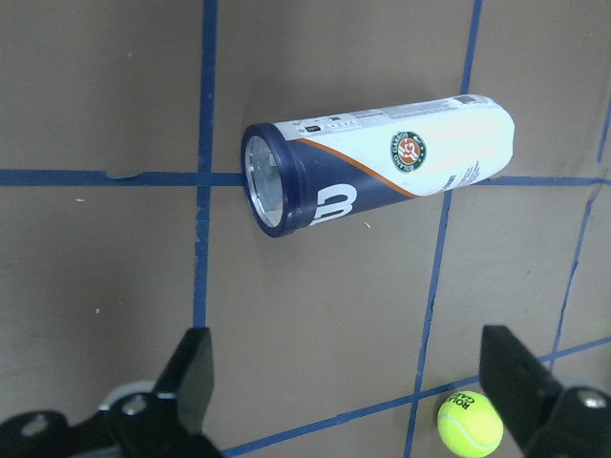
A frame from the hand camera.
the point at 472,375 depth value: 527mm.
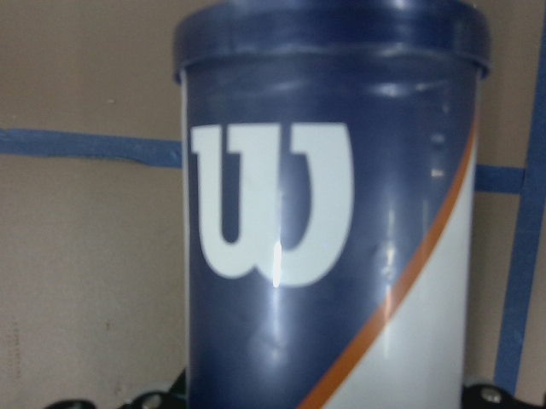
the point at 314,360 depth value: 78mm.
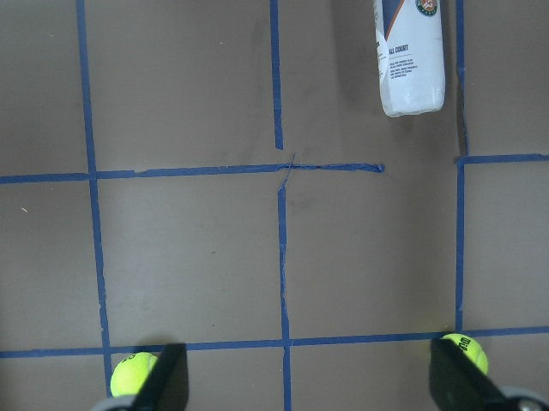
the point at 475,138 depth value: 519mm.
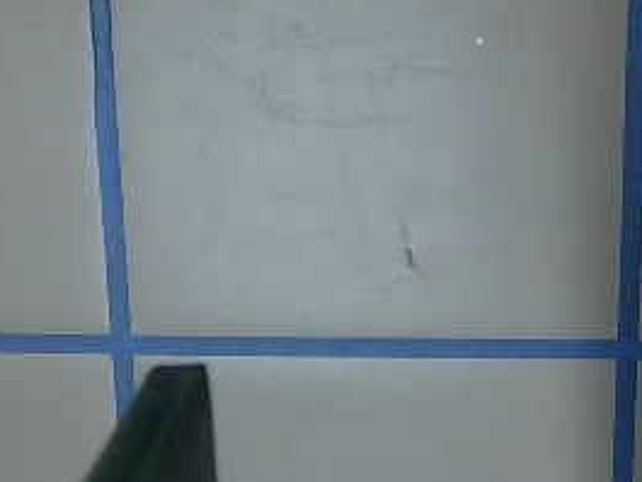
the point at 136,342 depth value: 562mm.
